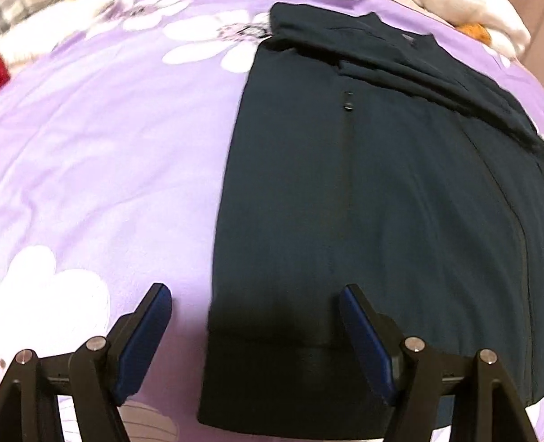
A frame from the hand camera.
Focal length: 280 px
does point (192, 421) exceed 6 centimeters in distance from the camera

yes

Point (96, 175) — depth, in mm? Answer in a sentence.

Point (96, 175) has a depth from the camera of 180 millimeters.

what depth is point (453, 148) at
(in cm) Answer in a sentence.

From the lens, point (453, 148) is about 23 centimeters away.

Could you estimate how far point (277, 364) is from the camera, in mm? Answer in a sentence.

From the lens, point (277, 364) is about 118 millimeters away.

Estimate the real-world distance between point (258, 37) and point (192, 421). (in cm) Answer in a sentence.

The real-world distance between point (258, 37) and point (192, 421) is approximately 43 centimeters.

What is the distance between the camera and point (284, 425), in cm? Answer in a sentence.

The depth of point (284, 425) is 10 centimeters.

